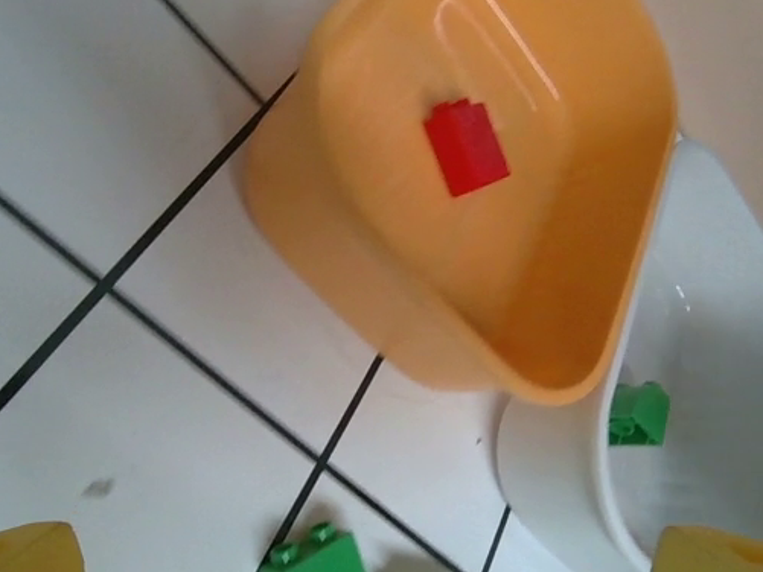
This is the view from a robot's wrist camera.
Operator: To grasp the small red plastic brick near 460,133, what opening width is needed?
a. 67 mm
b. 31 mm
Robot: b.
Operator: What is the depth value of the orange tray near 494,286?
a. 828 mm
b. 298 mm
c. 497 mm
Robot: b.
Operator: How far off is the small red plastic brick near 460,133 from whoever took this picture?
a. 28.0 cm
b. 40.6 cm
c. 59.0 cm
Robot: a.
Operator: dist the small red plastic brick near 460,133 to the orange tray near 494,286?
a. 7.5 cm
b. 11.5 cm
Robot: a.
